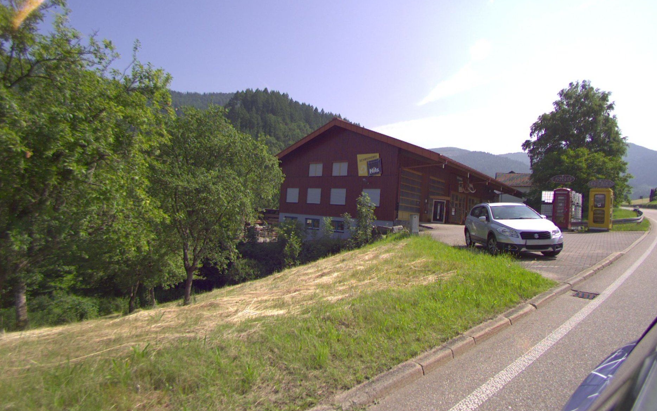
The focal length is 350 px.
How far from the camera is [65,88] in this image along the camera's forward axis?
4668 mm

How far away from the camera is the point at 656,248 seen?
12083 mm

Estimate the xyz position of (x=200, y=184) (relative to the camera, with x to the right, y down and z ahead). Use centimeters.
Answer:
(-384, -60, 1038)

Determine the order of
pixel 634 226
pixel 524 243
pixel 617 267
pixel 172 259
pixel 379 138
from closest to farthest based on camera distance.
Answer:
1. pixel 617 267
2. pixel 524 243
3. pixel 172 259
4. pixel 634 226
5. pixel 379 138

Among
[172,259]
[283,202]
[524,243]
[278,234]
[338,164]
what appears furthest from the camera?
[283,202]

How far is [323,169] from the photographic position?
34.9 metres

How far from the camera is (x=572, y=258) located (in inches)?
383

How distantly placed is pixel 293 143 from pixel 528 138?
42472 millimetres

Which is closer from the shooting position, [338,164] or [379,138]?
[379,138]

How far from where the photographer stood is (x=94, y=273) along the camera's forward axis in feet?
41.7

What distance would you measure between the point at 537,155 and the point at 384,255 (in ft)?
190

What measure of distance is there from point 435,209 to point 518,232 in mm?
25401

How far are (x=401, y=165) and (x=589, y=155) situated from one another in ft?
103

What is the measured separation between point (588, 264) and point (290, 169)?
31414 mm

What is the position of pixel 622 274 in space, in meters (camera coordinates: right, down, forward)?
(6.36, 1.44, 7.72)

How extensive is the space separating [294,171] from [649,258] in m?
30.6

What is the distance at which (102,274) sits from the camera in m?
13.3

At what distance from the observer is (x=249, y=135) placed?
13.2m

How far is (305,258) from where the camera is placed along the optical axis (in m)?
26.7

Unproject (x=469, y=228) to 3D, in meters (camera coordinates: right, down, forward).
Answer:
(5.33, 0.82, 13.36)

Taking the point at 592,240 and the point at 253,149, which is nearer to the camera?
the point at 253,149

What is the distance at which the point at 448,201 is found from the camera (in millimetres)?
38622
